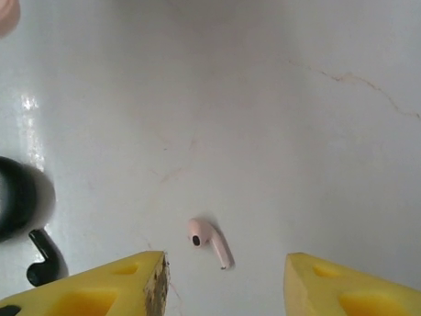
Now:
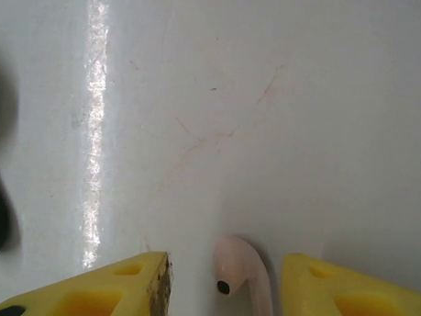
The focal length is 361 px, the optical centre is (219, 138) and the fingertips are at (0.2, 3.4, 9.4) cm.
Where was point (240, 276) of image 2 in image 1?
[204, 236]
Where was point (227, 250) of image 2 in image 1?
[194, 222]
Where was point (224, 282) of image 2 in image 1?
[196, 236]
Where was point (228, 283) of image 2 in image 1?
[199, 237]
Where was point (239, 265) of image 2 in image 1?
[202, 230]
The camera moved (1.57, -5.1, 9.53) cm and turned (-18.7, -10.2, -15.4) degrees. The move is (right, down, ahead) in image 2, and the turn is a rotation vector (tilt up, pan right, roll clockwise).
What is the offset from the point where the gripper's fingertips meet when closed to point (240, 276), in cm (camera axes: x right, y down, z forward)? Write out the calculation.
In image 1: (204, 236)
Lens distortion: small
Corrected for the turn = (204, 236) rotated by (18.7, 10.2, 15.4) degrees = (259, 118)
Shift in y = 118 - 276 = -158 px
Pixels from centre = 118 - 138 = -20 px
Depth = (focal length × move down - pixels from centre × move ahead) / shift = (361 × (-5.1) - (-20) × 9.53) / (-158) = (-1841.1 - (-190.6)) / (-158) = -1650.5 / (-158) = 10.4 cm
Right of the camera = (x - centre x) × depth / focal length = (240 - 219) × 10.4 / 361 = 0.6 cm
Down from the camera = (y - centre y) × depth / focal length = (276 - 138) × 10.4 / 361 = 4.0 cm
From the fingertips = (right, down, depth) - fingertips = (0.6, 4.0, 10.4) - (0.2, 3.4, 9.4) = (0.4, 0.6, 1.0) cm
Is that point where the fingertips would close? maybe
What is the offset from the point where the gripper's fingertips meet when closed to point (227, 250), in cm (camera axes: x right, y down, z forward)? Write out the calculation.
In image 1: (194, 222)
Lens distortion: small
Corrected for the turn = (194, 222) rotated by (18.7, 10.2, 15.4) degrees = (253, 103)
Shift in y = 103 - 250 = -147 px
Pixels from centre = 103 - 138 = -35 px
Depth = (focal length × move down - pixels from centre × move ahead) / shift = (361 × (-5.1) - (-35) × 9.53) / (-147) = (-1841.1 - (-333.55)) / (-147) = -1507.55 / (-147) = 10.3 cm
Right of the camera = (x - centre x) × depth / focal length = (227 - 219) × 10.3 / 361 = 0.2 cm
Down from the camera = (y - centre y) × depth / focal length = (250 - 138) × 10.3 / 361 = 3.2 cm
From the fingertips = (right, down, depth) - fingertips = (0.2, 3.2, 10.3) - (0.2, 3.4, 9.4) = (0.0, -0.2, 0.9) cm
Is that point where the fingertips would close? maybe
